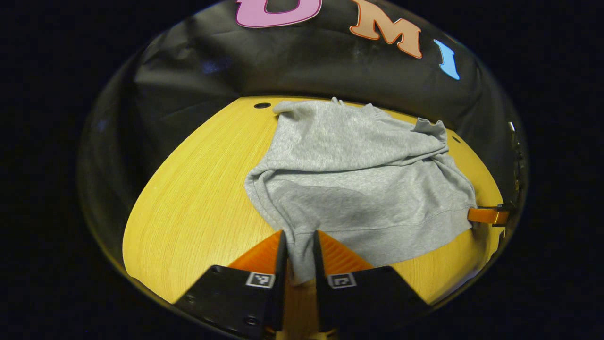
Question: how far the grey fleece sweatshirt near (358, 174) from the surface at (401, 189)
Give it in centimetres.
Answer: Around 7.0 centimetres, point to point.

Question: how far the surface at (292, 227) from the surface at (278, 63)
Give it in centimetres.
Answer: Around 52.2 centimetres, point to point.

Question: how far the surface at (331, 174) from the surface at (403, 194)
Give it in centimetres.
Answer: Around 11.1 centimetres, point to point.

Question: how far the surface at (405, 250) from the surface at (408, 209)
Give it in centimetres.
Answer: Around 6.2 centimetres, point to point.

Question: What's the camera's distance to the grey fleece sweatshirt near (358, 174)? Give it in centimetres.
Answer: That's 20.4 centimetres.

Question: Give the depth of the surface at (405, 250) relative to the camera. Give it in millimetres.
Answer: It's about 120 millimetres away.

